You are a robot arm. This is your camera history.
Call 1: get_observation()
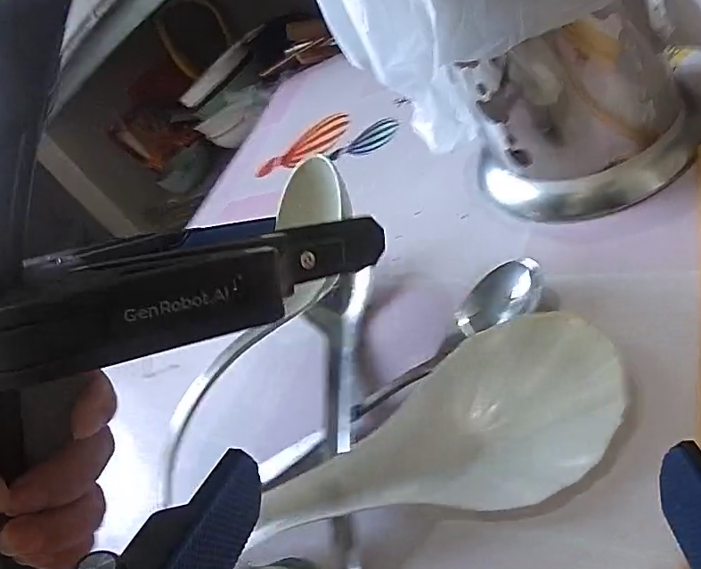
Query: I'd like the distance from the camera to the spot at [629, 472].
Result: 0.134 metres.
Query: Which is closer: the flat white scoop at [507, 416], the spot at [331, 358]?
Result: The flat white scoop at [507, 416].
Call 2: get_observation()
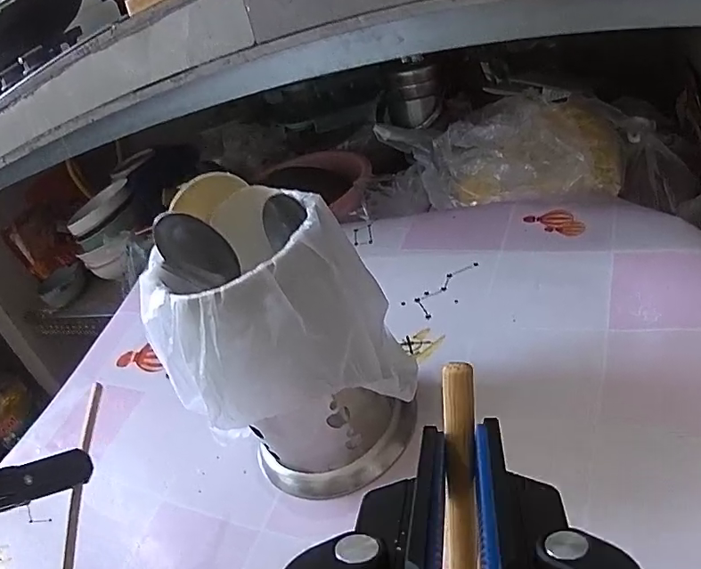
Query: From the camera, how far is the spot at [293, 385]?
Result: 0.277 metres.
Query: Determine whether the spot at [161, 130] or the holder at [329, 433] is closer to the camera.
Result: The holder at [329, 433].
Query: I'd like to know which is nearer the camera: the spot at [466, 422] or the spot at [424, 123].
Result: The spot at [466, 422].
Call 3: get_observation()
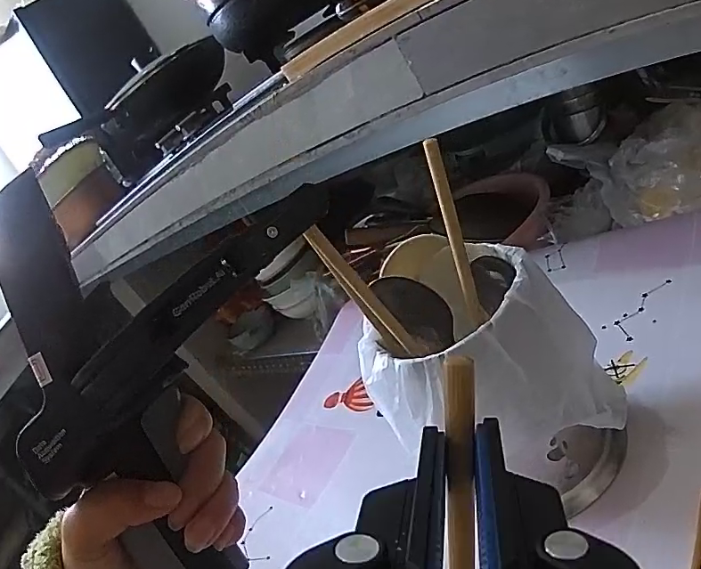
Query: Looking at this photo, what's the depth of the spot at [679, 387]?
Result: 0.341 metres.
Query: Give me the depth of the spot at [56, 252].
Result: 0.191 metres.
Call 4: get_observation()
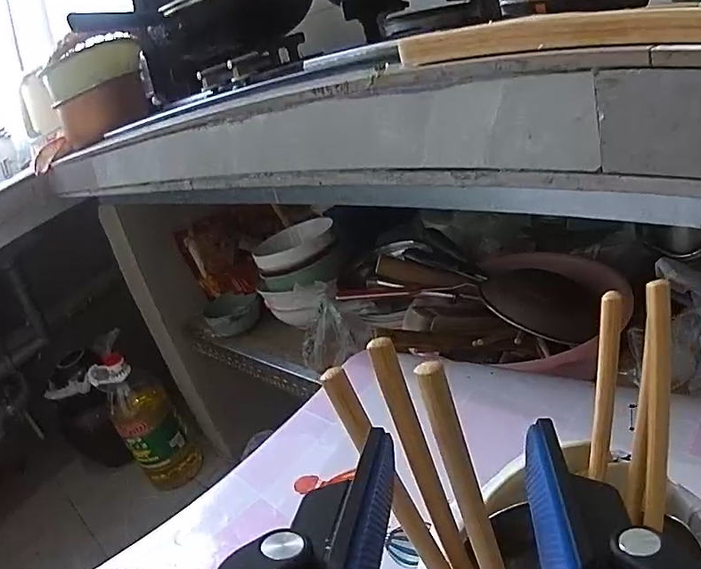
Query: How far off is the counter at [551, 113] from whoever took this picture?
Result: 0.272 metres.
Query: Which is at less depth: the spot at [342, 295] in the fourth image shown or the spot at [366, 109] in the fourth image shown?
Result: The spot at [366, 109] in the fourth image shown.
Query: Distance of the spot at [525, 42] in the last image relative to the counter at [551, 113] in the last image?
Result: 0.044 metres.
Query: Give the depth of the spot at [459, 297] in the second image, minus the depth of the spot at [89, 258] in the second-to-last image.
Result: -0.593 metres.
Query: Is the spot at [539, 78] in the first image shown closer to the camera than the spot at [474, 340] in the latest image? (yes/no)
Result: Yes.
